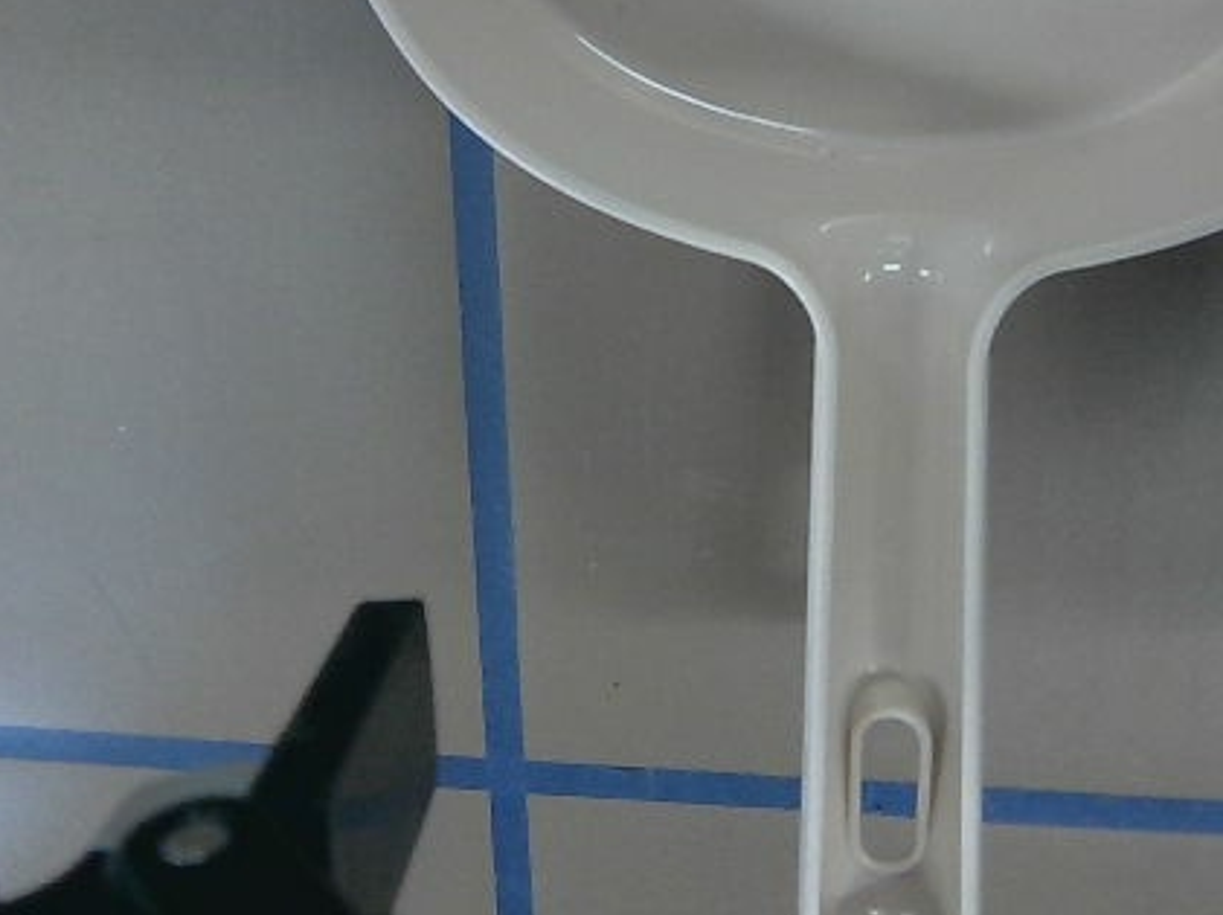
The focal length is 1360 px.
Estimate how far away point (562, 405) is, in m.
0.328
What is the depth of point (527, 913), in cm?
36.4
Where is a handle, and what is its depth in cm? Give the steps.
Pixel: (904, 323)
Endpoints: (808, 609), (979, 611)
Apparent size = √((979 − 808)² + (611 − 609)²) = 171 px
Physical size ≈ 3.2 cm
Distance from the camera = focal length × physical size ÷ apparent size = 1360 × 3.2 ÷ 171 = 25.5 cm
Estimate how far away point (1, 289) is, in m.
0.334
